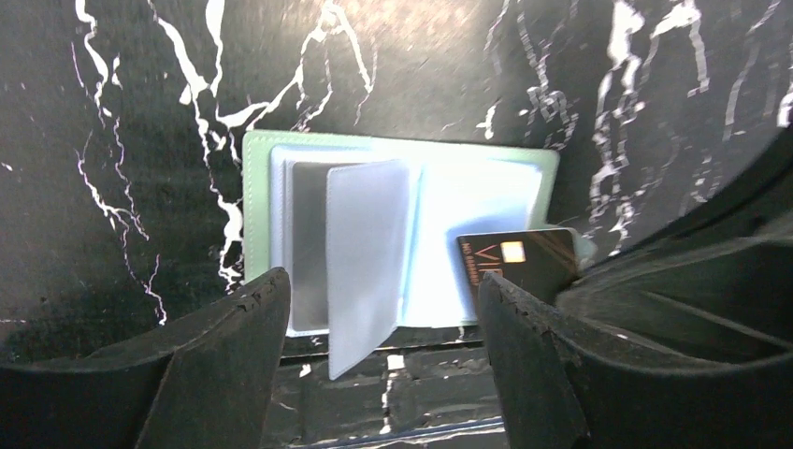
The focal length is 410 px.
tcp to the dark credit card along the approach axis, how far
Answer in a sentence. The approach-axis offset between the TCP and the dark credit card is 2.7 cm.
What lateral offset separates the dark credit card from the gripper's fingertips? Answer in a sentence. The side-to-side move that centers the gripper on the dark credit card is 6.7 cm to the right.
